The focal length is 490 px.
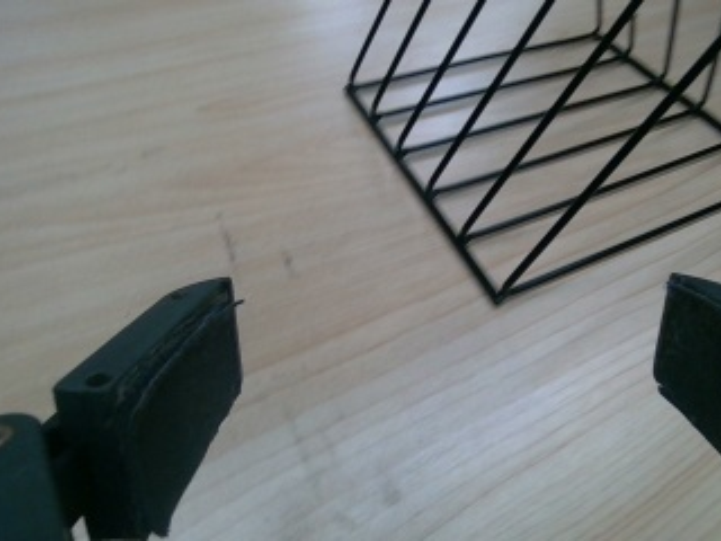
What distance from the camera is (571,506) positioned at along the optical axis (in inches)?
6.04

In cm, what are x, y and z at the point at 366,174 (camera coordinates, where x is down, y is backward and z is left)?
(-4.7, -24.4, -0.3)

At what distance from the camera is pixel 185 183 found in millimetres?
239

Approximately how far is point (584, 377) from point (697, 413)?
105mm

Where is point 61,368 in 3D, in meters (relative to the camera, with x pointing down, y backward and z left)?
(0.035, -0.183, 0.107)

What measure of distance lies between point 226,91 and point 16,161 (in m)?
0.11

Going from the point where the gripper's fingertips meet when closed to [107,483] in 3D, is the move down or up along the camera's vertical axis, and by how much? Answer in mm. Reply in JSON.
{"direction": "down", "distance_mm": 20}

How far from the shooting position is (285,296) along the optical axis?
20.2 cm

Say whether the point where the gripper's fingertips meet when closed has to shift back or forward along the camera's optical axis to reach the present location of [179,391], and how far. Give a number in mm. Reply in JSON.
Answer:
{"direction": "back", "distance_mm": 37}

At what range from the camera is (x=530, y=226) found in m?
0.22

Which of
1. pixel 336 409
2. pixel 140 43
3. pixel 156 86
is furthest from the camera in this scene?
pixel 140 43

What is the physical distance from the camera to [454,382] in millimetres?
179

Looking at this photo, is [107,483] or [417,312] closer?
[107,483]

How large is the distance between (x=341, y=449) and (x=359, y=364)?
32 mm

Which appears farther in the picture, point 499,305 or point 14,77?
point 14,77

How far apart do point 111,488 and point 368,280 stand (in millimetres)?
147

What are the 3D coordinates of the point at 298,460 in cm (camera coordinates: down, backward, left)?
(6.3, -16.4, 2.0)

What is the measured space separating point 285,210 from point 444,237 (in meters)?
0.07

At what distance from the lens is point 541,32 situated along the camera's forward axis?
32.9cm

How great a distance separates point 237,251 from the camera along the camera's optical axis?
215mm

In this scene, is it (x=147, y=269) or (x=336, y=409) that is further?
(x=147, y=269)

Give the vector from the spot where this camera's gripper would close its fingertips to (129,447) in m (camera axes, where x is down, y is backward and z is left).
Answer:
(0.015, 0.048, 0.048)

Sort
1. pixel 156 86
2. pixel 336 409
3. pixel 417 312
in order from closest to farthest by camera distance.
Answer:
1. pixel 336 409
2. pixel 417 312
3. pixel 156 86

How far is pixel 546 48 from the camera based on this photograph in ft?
1.04

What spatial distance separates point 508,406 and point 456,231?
3.30 inches

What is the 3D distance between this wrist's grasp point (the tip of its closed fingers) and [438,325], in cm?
8.3

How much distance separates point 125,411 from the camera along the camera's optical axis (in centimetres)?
6.4
